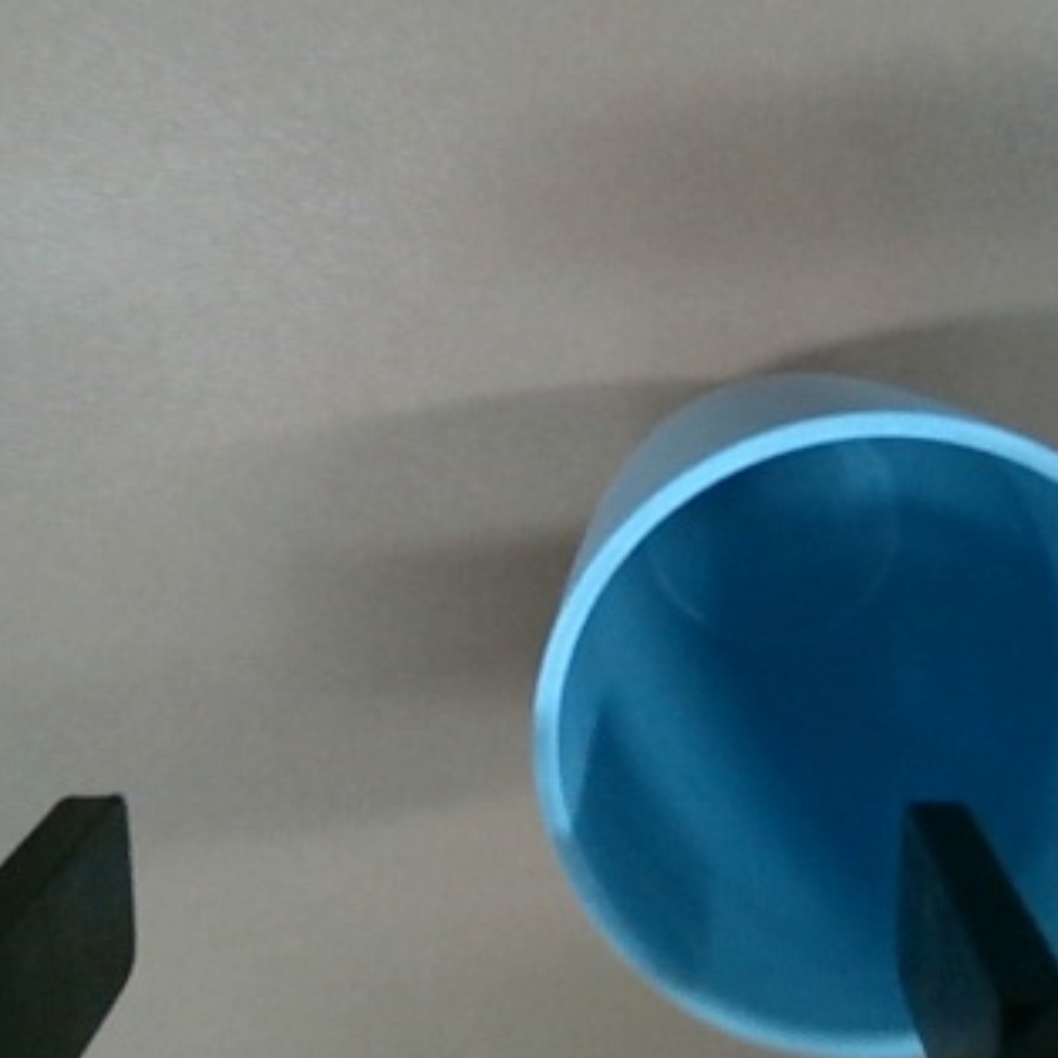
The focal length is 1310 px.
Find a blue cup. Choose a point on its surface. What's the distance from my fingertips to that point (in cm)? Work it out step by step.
Where the fingertips would meet: pixel (514, 878), depth: about 16.4 cm
Blue cup: pixel (850, 604), depth: about 24.0 cm
Forward = object depth - fingertip depth = 24.0 - 16.4 = 7.6 cm
Right of the fingertips: about 5.7 cm
Down from the fingertips: about -2.2 cm
Total distance = sqrt(forward^2 + right^2 + down^2) = sqrt(7.6^2 + 5.7^2 + (-2.2)^2) = 9.8 cm
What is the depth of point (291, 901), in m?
0.255
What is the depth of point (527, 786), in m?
0.251
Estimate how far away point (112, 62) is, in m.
0.232
